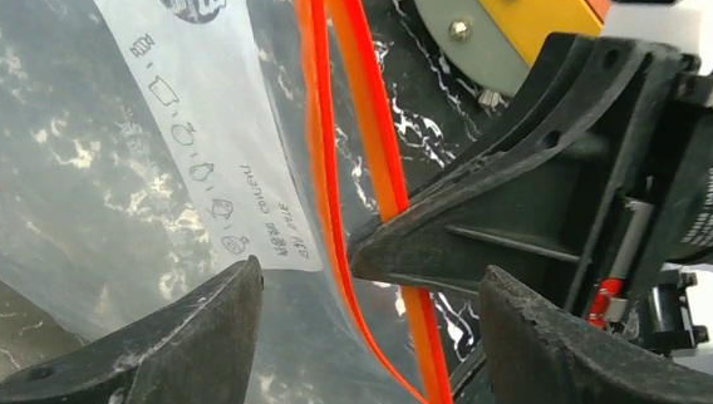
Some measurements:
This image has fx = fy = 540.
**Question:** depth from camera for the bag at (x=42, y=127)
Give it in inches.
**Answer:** 14.9 inches.

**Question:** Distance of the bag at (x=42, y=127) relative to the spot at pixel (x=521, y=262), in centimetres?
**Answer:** I get 33.9 centimetres.

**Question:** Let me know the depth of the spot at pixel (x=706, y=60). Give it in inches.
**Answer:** Roughly 7.1 inches from the viewpoint.

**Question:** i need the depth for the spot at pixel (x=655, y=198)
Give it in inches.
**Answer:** 7.2 inches.

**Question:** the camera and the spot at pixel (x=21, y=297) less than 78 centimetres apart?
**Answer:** Yes.

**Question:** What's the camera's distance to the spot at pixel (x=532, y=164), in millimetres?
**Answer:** Maybe 179 millimetres.

